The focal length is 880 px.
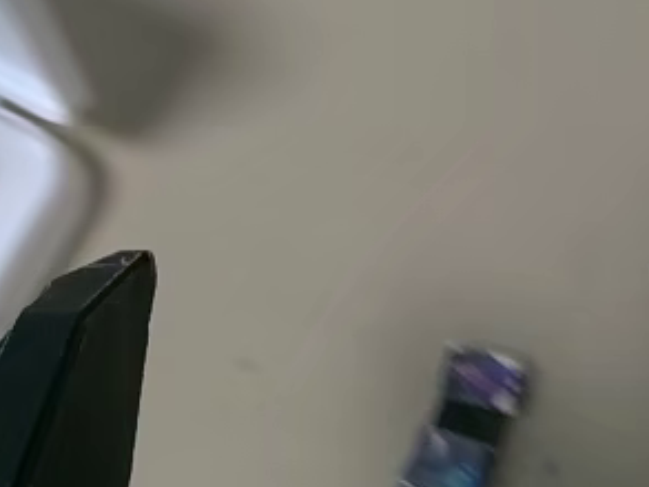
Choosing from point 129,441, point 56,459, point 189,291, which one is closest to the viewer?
point 56,459

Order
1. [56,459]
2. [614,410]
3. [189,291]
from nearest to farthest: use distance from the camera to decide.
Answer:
[56,459], [614,410], [189,291]

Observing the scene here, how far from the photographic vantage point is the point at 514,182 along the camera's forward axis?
8.41 inches

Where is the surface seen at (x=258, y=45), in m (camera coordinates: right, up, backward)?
(-0.018, 0.054, -0.238)

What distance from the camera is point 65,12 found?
254mm

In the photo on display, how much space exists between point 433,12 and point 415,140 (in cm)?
3.6

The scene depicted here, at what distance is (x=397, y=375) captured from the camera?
20.7cm

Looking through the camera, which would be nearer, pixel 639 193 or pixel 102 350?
pixel 102 350

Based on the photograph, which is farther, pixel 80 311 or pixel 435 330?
pixel 435 330

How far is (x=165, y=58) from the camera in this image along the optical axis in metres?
0.243

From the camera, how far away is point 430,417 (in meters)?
0.192

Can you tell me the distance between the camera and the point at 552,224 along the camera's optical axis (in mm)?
209

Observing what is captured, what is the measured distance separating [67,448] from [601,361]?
0.142m

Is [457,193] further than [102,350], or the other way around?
[457,193]

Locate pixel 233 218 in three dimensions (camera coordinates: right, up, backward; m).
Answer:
(-0.023, 0.007, -0.226)

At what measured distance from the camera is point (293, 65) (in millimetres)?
234

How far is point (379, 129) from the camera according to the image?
0.224 metres

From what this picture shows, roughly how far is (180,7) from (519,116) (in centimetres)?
10.1

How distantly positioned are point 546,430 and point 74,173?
5.32 inches

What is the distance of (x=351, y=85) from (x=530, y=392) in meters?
0.091

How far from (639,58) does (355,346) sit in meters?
0.100

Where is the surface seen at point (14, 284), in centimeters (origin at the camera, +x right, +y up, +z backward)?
(-7.9, -1.0, -22.5)

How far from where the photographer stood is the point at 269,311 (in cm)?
21.8
